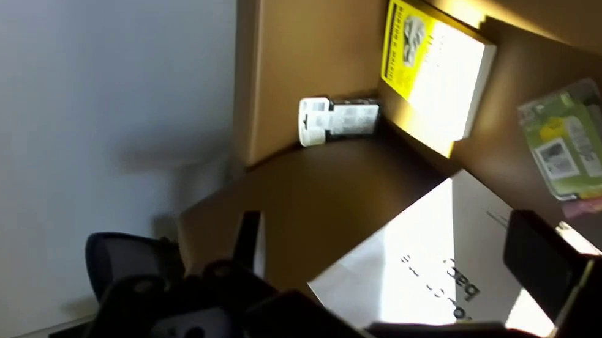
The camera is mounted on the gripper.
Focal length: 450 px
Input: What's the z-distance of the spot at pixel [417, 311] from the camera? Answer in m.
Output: 0.583
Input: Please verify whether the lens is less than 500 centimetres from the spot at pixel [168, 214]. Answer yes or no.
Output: yes
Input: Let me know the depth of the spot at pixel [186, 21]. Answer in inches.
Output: 74.8
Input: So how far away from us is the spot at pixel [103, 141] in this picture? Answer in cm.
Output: 203.6
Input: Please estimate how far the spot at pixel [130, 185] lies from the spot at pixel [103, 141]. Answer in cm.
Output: 28.8
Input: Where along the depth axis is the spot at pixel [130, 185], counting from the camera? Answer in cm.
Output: 223.3
